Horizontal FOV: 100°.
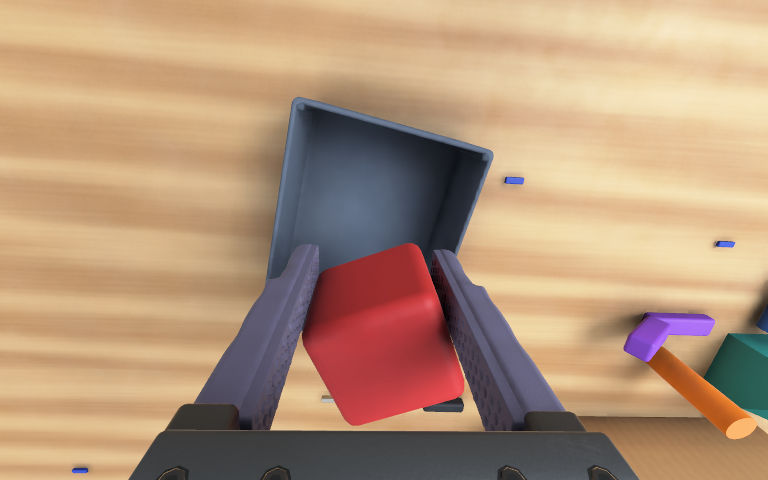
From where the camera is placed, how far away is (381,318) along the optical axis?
11.7 centimetres

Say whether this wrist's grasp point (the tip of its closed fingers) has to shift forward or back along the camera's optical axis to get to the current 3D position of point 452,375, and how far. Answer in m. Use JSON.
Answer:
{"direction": "back", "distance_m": 0.039}

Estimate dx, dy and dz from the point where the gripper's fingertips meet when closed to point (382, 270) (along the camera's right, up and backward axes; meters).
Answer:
(0.004, -0.002, 0.025)

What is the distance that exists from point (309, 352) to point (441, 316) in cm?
5.1

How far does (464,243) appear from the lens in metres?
0.259

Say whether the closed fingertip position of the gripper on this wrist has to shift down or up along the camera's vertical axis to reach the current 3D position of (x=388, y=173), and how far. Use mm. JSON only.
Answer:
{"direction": "up", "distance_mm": 59}

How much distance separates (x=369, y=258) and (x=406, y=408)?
6.7 cm

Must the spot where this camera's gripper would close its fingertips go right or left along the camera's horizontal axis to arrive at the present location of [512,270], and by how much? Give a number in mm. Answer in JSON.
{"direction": "right", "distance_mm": 112}

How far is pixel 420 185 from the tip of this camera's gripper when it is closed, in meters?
0.091

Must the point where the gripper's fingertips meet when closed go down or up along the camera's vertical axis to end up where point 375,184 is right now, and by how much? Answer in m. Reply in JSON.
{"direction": "up", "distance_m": 0.052}

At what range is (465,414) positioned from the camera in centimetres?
32.9

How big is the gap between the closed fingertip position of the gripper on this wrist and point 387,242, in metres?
0.085

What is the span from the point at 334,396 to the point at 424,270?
2.47 inches

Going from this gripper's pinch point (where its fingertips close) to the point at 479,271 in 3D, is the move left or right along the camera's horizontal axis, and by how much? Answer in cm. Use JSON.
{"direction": "right", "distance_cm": 8.4}

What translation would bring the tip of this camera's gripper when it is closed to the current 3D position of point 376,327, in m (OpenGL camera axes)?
(0.002, -0.021, 0.051)

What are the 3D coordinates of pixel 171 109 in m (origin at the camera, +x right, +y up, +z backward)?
(-0.141, 0.087, -0.214)

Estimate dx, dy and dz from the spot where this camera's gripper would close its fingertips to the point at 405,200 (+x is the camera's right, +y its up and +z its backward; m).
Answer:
(0.020, 0.041, -0.072)

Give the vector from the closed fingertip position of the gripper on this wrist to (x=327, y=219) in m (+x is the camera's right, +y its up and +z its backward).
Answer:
(-0.038, 0.027, -0.075)

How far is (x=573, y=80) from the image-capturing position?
0.218m

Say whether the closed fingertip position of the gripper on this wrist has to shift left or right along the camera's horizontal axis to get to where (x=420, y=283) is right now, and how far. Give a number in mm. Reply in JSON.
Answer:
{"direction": "right", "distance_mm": 18}
